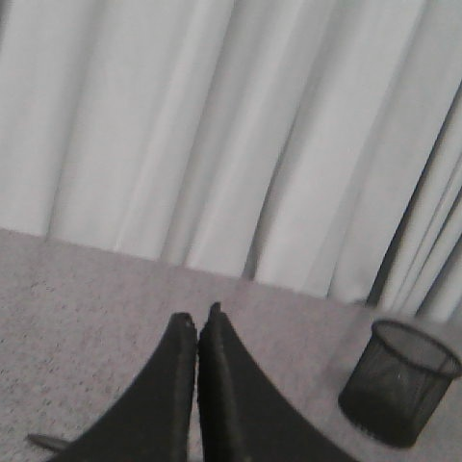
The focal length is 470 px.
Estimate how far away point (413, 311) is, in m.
0.86
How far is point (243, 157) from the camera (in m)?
0.63
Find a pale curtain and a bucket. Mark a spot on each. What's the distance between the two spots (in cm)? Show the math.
Pale curtain: pixel (182, 135), depth ≈ 59.8 cm
Bucket: pixel (399, 382), depth ≈ 45.2 cm
Offset across the image ≈ 33.3 cm
Depth offset = 59.8 - 45.2 = 14.6 cm
Straight-line distance = √(offset across the image² + depth offset²) = √(33.3² + 14.6²) = 36.4 cm
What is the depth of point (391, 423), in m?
0.46
